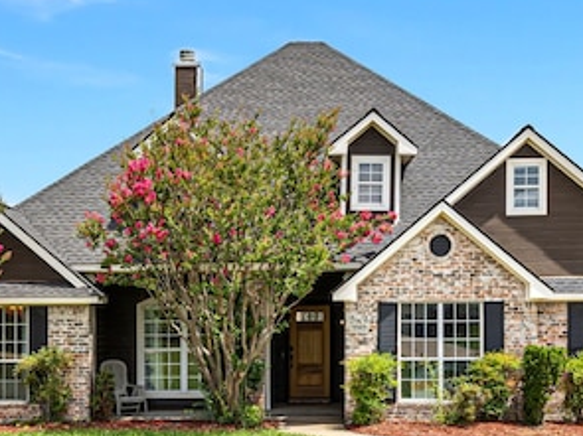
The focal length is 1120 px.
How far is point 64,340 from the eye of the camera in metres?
20.9

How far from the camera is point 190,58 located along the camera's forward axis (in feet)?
88.2

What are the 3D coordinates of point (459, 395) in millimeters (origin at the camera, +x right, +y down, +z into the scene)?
(3020, 3199, 20161)

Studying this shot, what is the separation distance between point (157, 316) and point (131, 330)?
0.61m

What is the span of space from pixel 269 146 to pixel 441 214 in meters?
3.58

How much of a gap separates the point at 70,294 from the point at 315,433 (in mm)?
5240

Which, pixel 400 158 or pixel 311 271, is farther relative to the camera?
pixel 400 158

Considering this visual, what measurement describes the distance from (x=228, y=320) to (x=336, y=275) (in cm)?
449

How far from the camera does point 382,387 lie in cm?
2009

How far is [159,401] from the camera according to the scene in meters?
22.9

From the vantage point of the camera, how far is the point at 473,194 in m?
22.3

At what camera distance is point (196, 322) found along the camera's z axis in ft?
66.2

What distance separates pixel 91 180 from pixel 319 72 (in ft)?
20.5

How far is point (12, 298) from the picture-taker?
815 inches

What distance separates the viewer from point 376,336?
20.5 metres

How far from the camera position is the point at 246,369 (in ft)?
66.0

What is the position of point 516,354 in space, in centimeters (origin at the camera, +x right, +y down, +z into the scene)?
(416, 252, 2070)

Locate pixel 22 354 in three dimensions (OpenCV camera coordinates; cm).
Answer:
(-511, 259, 2117)

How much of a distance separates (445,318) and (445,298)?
1.27 ft

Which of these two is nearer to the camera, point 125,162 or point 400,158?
point 125,162
